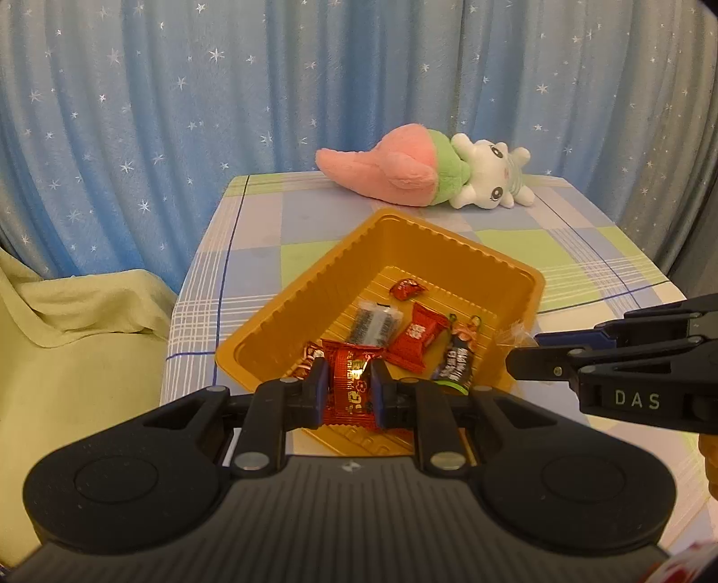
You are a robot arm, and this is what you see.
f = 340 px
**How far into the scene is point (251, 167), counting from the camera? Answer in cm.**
67.7 centimeters.

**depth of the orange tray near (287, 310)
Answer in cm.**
29.8 centimeters.

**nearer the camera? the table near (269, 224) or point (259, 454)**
Point (259, 454).

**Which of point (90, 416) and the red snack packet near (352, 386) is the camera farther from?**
Point (90, 416).

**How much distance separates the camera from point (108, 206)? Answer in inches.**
27.0 inches.

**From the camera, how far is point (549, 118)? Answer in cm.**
63.8 centimeters.

